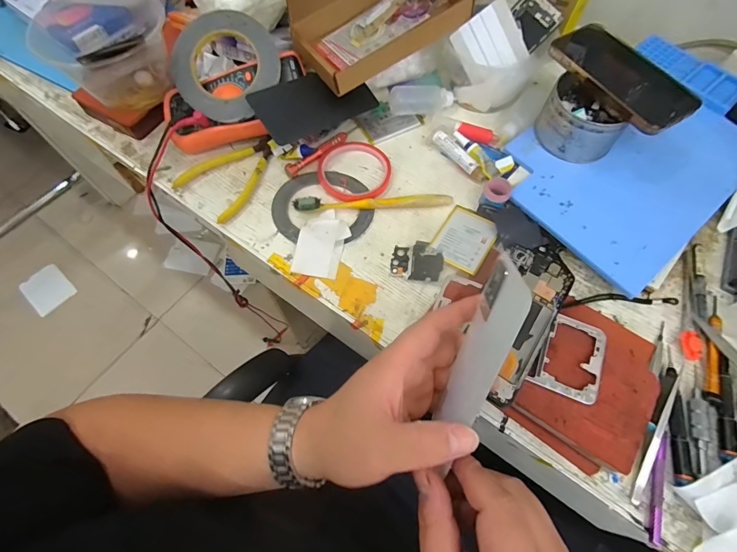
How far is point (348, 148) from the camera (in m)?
0.466
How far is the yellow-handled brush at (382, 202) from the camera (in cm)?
44.6
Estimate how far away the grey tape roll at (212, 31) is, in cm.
45.1
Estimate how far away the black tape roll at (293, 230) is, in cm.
45.7
